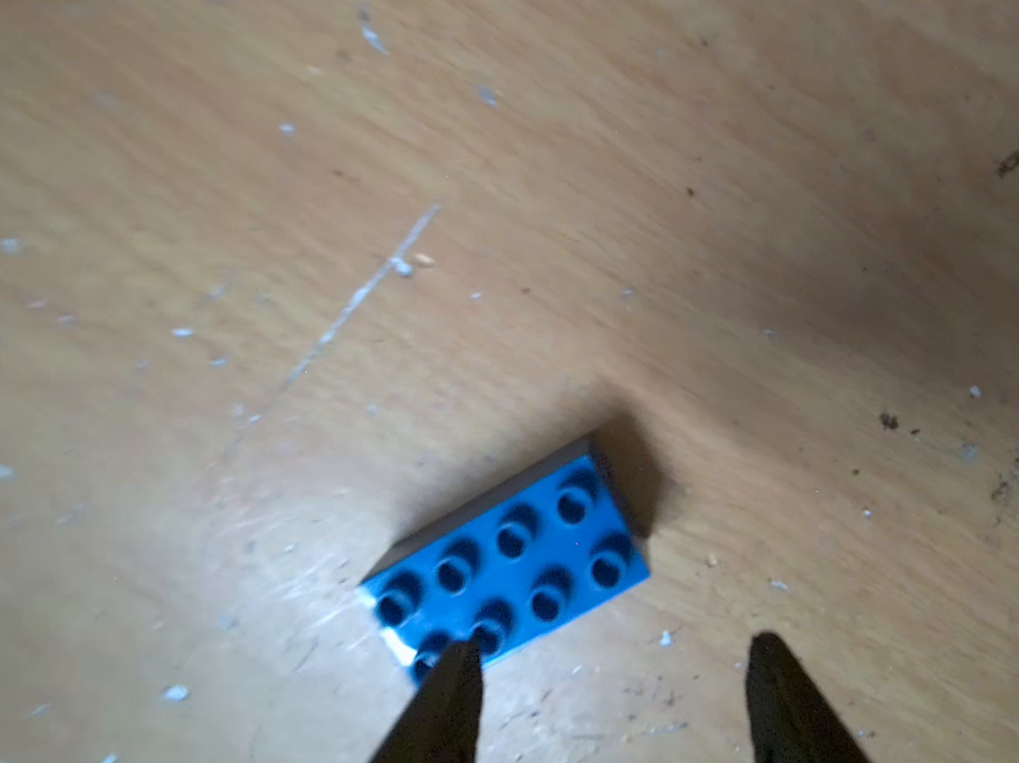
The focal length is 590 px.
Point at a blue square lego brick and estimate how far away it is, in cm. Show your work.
Location: (531, 555)
Edges: (384, 638), (619, 505)
Size in the image = √((619 - 384)² + (638 - 505)²) = 270 px
True size ≈ 6.3 cm
Depth = focal length × true size / size in the image = 590 × 6.3 / 270 = 13.8 cm
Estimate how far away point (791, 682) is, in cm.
8.1
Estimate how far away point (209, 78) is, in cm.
14.8
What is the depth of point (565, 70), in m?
0.146
